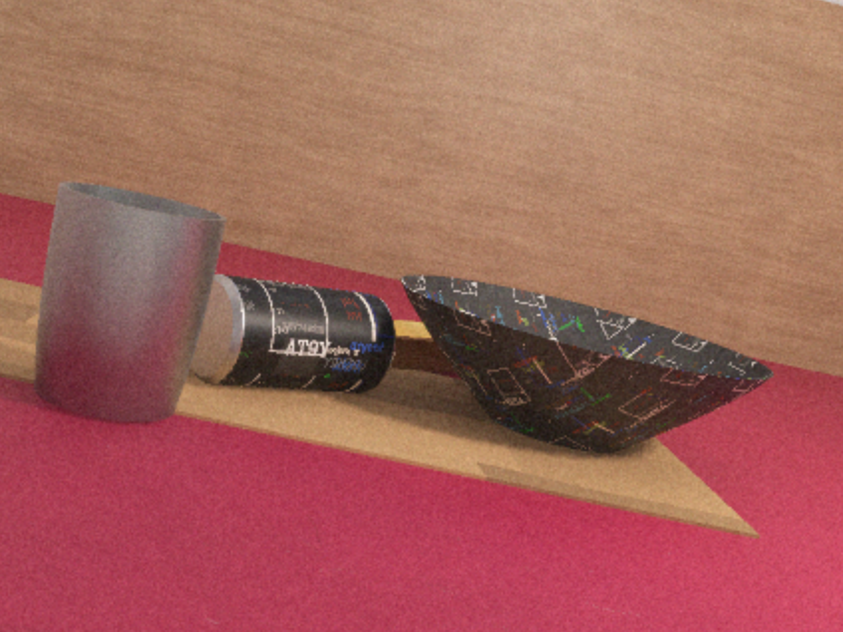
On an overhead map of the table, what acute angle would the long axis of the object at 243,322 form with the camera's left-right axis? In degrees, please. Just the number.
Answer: 39
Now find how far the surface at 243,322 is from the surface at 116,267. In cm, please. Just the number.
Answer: 12.2
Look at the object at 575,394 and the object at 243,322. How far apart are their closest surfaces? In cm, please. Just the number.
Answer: 1.7
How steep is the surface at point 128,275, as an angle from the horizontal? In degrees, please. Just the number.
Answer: 89
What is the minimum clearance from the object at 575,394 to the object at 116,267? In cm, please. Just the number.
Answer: 15.5
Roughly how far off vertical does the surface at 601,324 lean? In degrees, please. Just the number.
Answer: 40
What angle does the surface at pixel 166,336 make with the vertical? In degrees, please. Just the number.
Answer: 3
